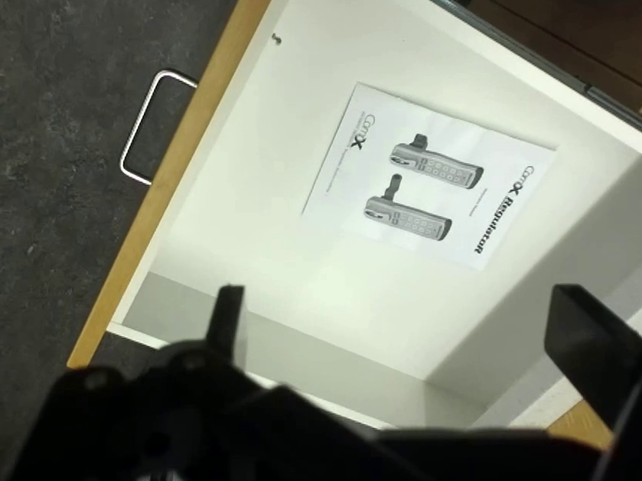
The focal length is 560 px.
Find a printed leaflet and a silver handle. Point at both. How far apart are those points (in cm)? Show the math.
Printed leaflet: at (429, 178), depth ≈ 52.2 cm
Silver handle: at (135, 130), depth ≈ 125.1 cm
Gap in the image plane ≈ 50.2 cm
Depth gap = 125.1 - 52.2 = 72.9 cm
Total distance = √(gap in the image plane² + depth gap²) = √(50.2² + 72.9²) = 88.5 cm
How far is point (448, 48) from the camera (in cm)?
45.3
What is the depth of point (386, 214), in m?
0.546
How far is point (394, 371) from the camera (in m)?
0.666
